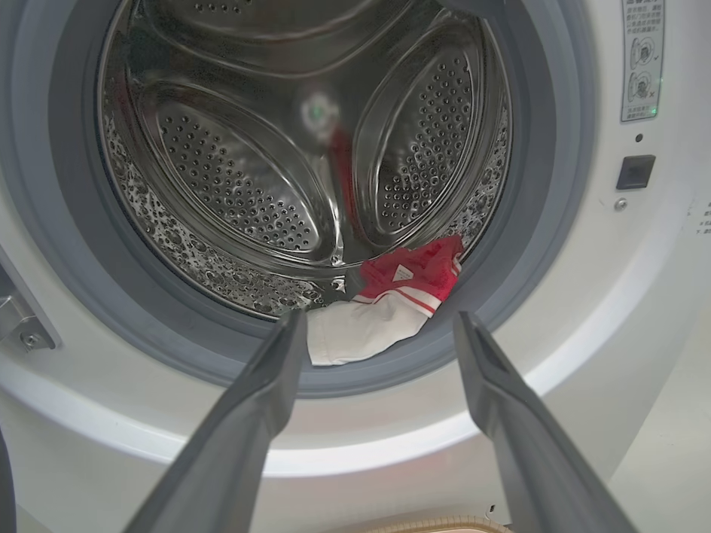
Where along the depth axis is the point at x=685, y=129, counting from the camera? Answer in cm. The depth is 19 centimeters.
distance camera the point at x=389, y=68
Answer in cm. The point at x=389, y=68 sits about 48 centimeters away.
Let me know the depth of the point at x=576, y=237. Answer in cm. 23 centimeters from the camera.
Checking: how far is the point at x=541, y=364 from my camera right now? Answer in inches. Somewhere near 11 inches.
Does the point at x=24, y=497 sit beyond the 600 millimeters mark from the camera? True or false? false
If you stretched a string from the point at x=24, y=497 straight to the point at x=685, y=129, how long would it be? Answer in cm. About 56 centimeters apart.
